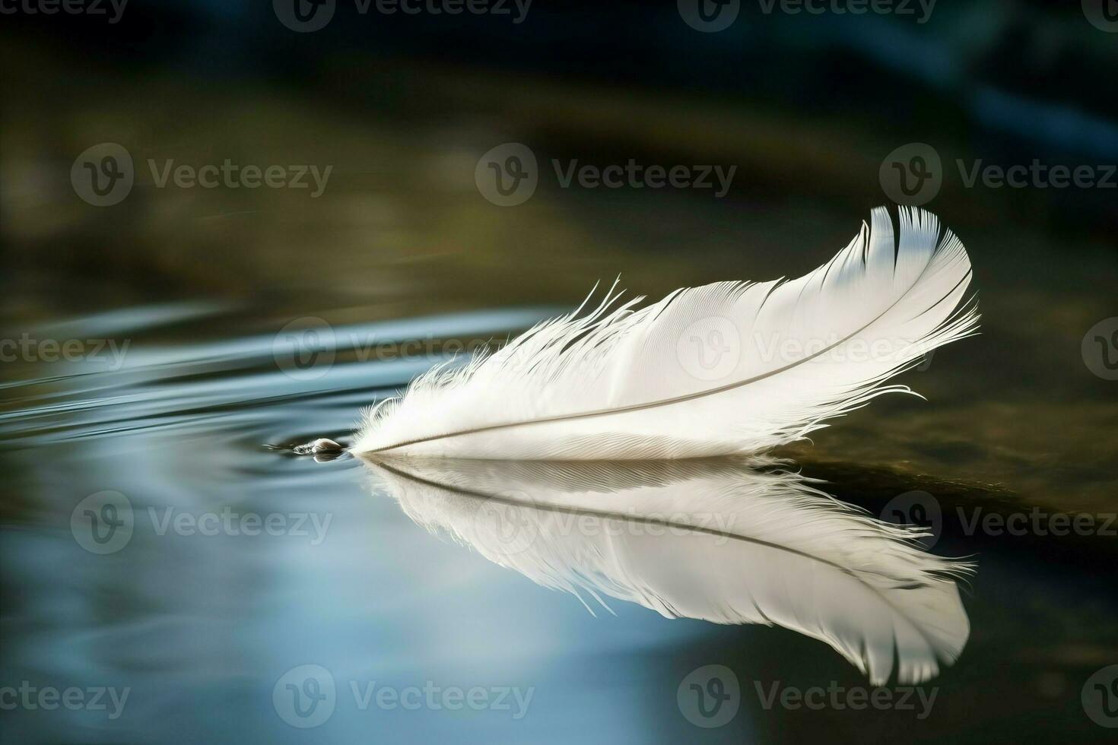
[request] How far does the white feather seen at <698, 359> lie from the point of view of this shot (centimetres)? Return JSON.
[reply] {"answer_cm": 25.6}
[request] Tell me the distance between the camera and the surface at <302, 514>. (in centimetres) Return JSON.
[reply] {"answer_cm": 24.6}
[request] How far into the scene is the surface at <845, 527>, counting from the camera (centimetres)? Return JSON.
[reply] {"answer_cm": 23.6}
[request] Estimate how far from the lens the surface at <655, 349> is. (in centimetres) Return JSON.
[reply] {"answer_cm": 25.8}
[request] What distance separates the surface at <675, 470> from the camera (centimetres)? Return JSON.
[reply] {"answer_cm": 25.6}
